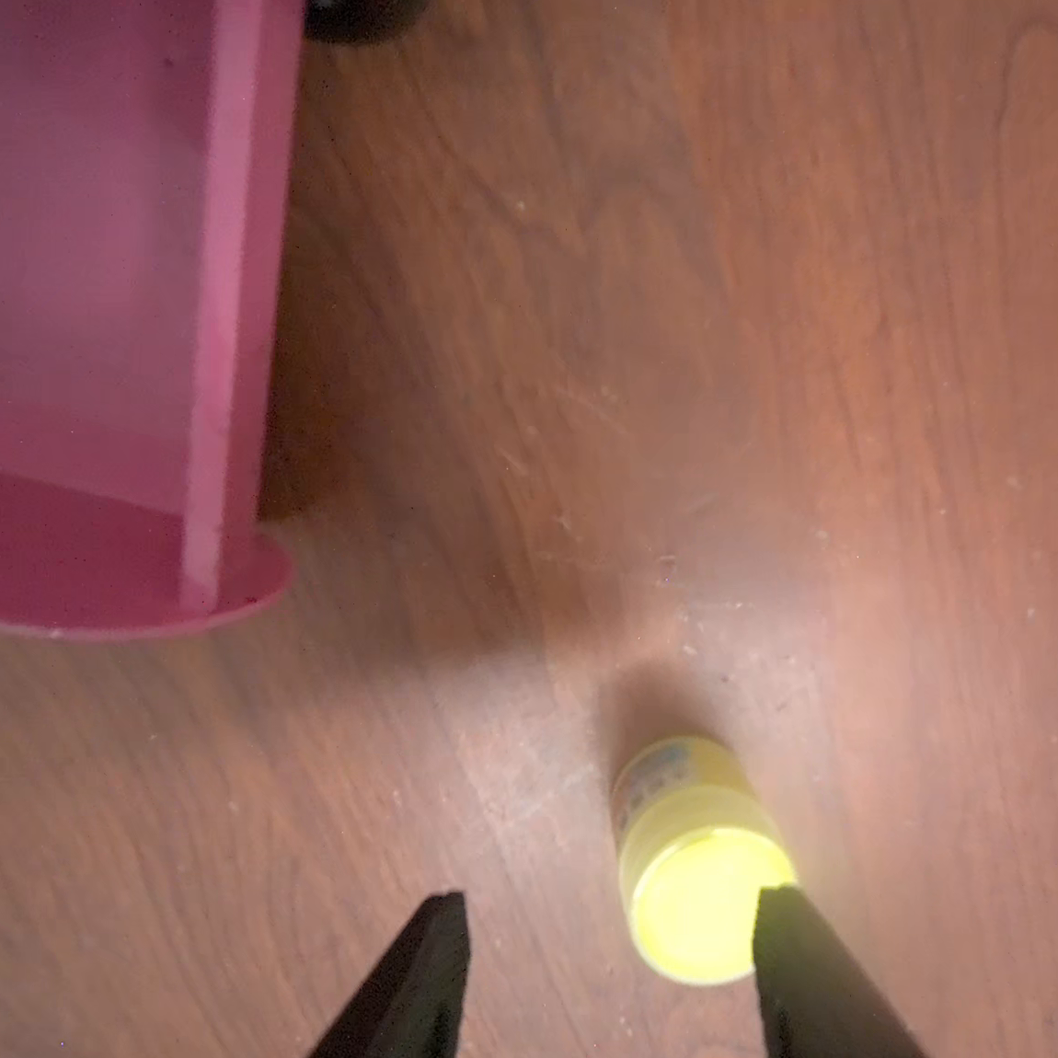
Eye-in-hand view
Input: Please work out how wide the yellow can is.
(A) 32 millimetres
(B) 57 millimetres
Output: A
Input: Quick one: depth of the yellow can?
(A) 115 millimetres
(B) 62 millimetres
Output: A
